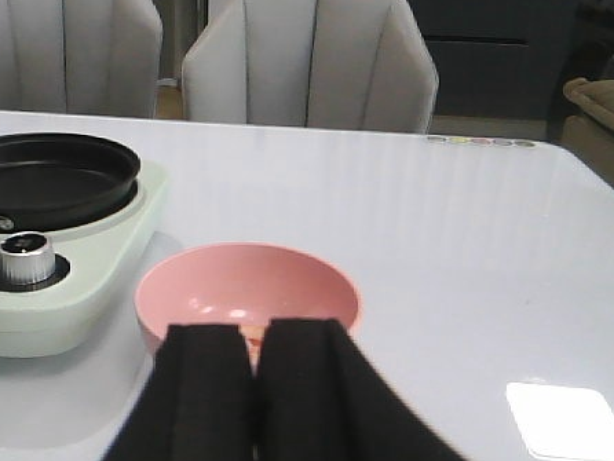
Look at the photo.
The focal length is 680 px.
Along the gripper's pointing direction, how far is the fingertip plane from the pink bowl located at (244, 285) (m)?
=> ~0.293 metres.
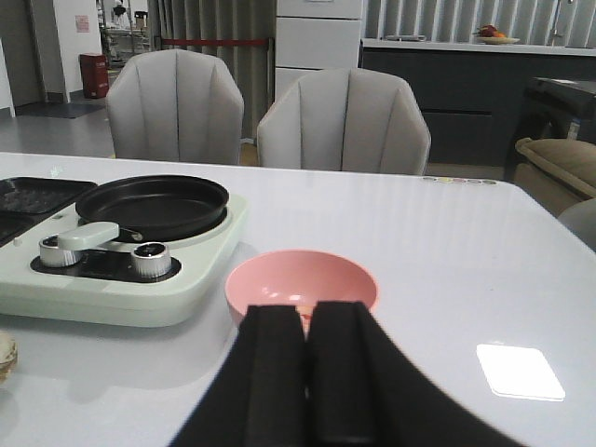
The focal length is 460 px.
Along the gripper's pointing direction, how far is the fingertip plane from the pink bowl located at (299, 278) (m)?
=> ~0.292 metres.
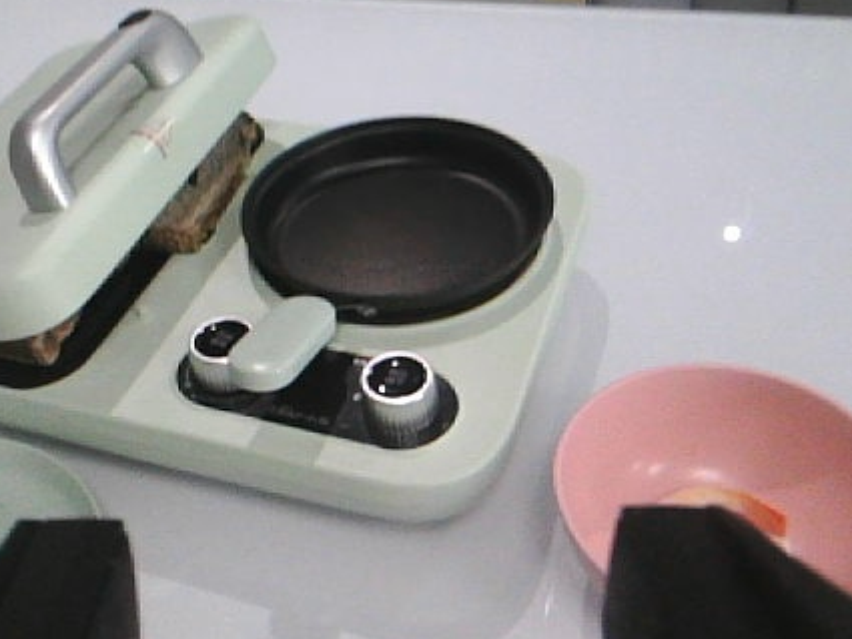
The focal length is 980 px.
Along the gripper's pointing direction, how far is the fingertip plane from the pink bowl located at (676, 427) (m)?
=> ~0.289 metres.
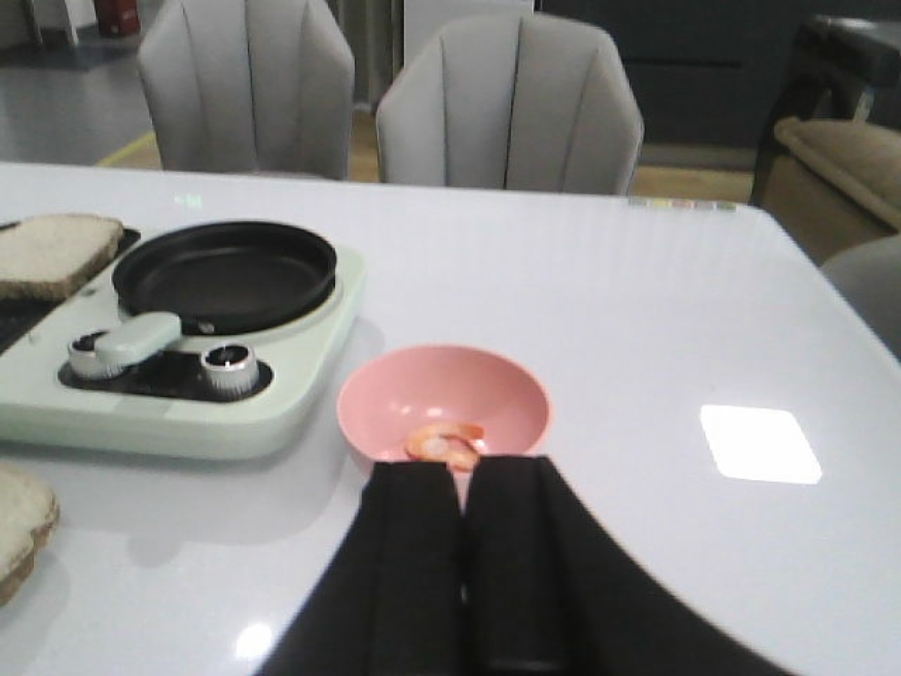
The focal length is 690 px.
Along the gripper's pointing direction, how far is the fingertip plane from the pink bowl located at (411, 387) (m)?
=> ~0.322 metres.
